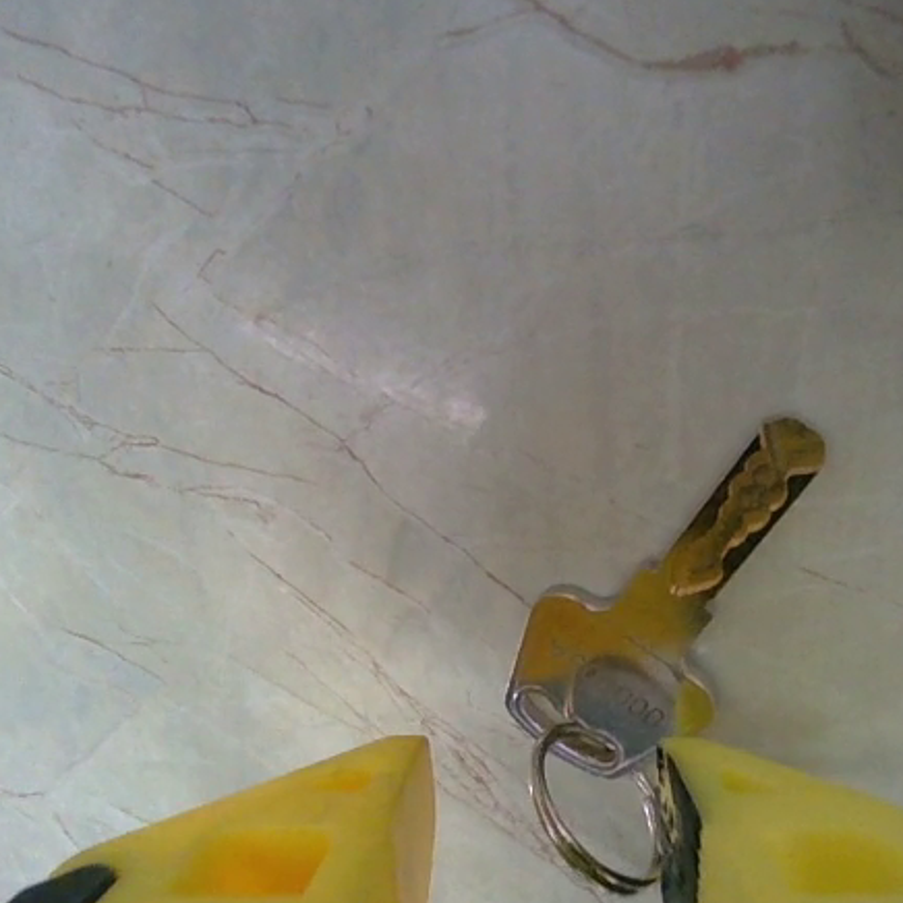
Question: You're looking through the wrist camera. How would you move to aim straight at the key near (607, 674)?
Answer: right: 0.8cm / up: 0.8cm

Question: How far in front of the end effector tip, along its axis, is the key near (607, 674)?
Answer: 0.9cm

